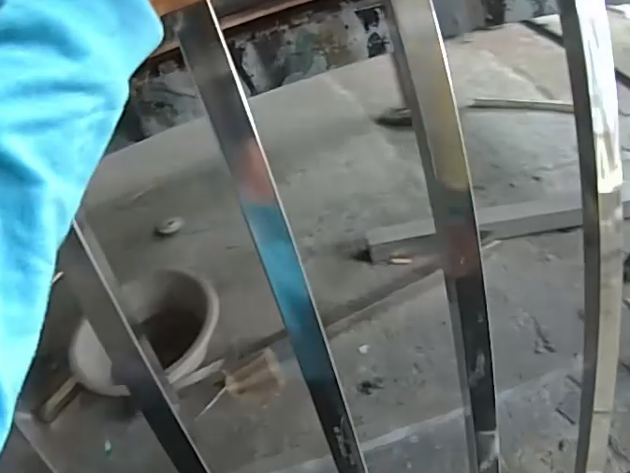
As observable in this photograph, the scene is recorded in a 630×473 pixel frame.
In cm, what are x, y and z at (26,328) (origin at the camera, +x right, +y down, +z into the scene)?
(-11.6, 3.3, 21.0)

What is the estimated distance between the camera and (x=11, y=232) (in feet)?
0.647

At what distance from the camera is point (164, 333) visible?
3.487 ft

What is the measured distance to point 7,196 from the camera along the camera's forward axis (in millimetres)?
193

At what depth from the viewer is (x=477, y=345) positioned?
432mm

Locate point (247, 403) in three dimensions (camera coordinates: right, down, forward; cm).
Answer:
(-12.2, 30.3, 101.5)

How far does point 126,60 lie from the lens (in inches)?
8.78

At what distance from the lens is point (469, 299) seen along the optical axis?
16.34 inches

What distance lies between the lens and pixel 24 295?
20.5cm

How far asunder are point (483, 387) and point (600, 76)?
265 millimetres

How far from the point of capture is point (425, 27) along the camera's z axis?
33.1 centimetres

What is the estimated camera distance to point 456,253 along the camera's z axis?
0.399 m

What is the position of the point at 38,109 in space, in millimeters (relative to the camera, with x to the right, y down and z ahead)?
(-98, -50, 189)
